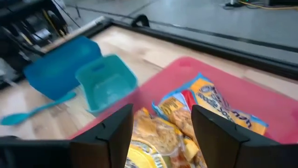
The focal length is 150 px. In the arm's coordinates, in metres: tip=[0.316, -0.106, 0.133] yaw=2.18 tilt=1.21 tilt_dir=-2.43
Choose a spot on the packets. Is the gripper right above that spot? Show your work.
Packets: pixel (214, 103)
Going straight down, the gripper lands at: (179, 160)
Gap right in the image ≈ 0.057 m
Gap up in the image ≈ 0.068 m
Image right, in the arm's axes = (cos(yaw), sin(yaw)) = (cos(2.18), sin(2.18)) = (-0.572, 0.820)
Image up, in the arm's axes = (-sin(yaw), cos(yaw)) = (-0.820, -0.572)
Move = gap right × image right + gap up × image up = 0.057 × (-0.572, 0.820) + 0.068 × (-0.820, -0.572) = (-0.088, 0.008) m
New position = tip + move = (0.316, -0.106) + (-0.088, 0.008) = (0.228, -0.098) m
Distance to move = √((-0.088)² + 0.008²) = 0.088 m
Lined up (within 0.02 m)? 0.088 ≥ 0.02, so no
